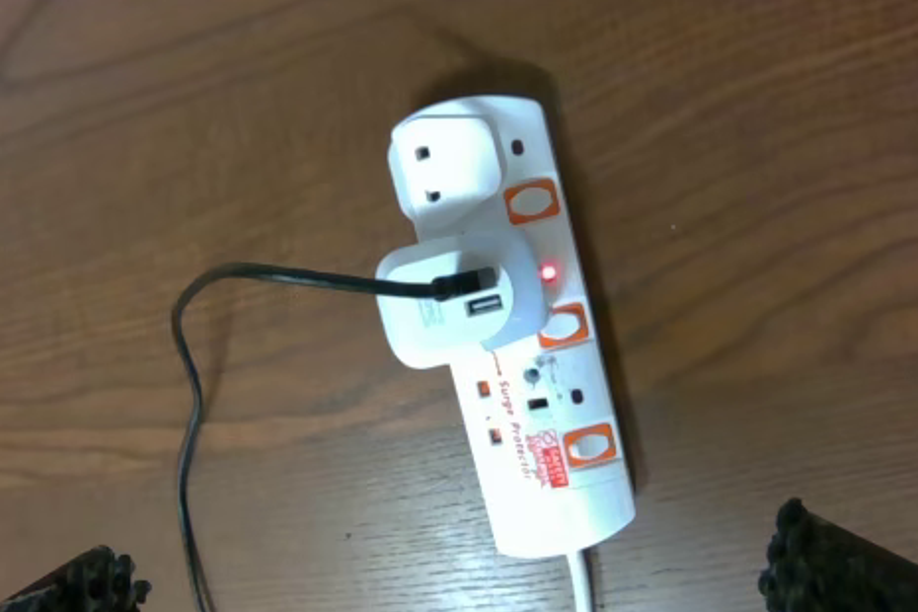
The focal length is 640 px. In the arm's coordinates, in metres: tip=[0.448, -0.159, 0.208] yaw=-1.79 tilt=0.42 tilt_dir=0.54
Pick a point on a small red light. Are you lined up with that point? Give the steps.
Small red light: pixel (553, 273)
Where the gripper would land: (556, 373)
Offset right in the picture ≈ -0.002 m
Offset up in the picture ≈ 0.043 m
Picture right, in the arm's axes = (cos(yaw), sin(yaw)) = (cos(-1.79), sin(-1.79)) = (-0.217, -0.976)
Picture up, in the arm's axes = (-sin(yaw), cos(yaw)) = (0.976, -0.217)
Move = offset right × picture right + offset up × picture up = -0.002 × (-0.217, -0.976) + 0.043 × (0.976, -0.217) = (0.042, -0.007) m
New position = tip + move = (0.448, -0.159) + (0.042, -0.007) = (0.490, -0.166) m
Length of the move = √(0.042² + (-0.007)²) = 0.043 m
Lined up (within 0.02 m)? 0.043 ≥ 0.02, so no
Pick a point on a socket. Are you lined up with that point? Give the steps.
Socket: pixel (539, 403)
Where the gripper would land: (556, 373)
Offset right in the picture ≈ -0.007 m
Offset up in the picture ≈ -0.014 m
Picture right, in the arm's axes = (cos(yaw), sin(yaw)) = (cos(-1.79), sin(-1.79)) = (-0.217, -0.976)
Picture up, in the arm's axes = (-sin(yaw), cos(yaw)) = (0.976, -0.217)
Move = offset right × picture right + offset up × picture up = -0.007 × (-0.217, -0.976) + (-0.014) × (0.976, -0.217) = (-0.012, 0.010) m
New position = tip + move = (0.448, -0.159) + (-0.012, 0.010) = (0.436, -0.149) m
Length of the move = √((-0.012)² + 0.010²) = 0.016 m
Lined up (within 0.02 m)? 0.016 < 0.02, so yes
